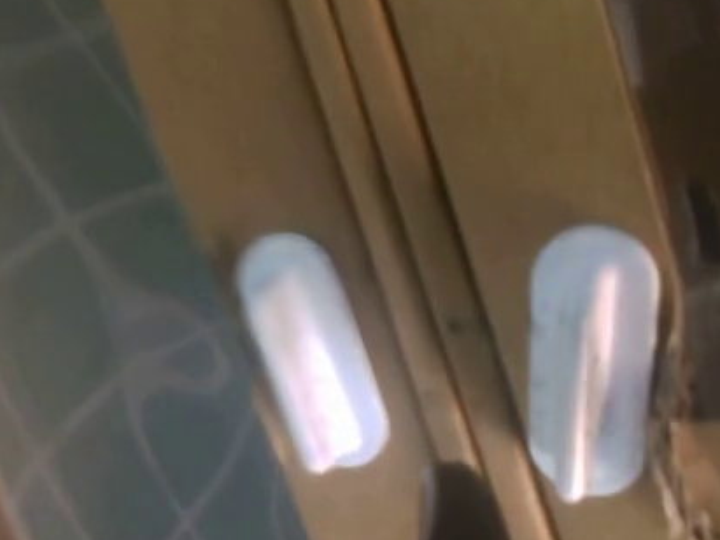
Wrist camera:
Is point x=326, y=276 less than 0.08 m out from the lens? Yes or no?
no

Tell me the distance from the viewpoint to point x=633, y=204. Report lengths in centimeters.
13.8 cm

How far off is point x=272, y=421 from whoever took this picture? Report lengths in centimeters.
16.1 cm

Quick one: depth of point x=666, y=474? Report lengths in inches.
5.5 in

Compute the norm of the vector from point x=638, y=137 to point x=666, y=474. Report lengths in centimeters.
4.3 cm

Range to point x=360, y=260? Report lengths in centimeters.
15.1 cm

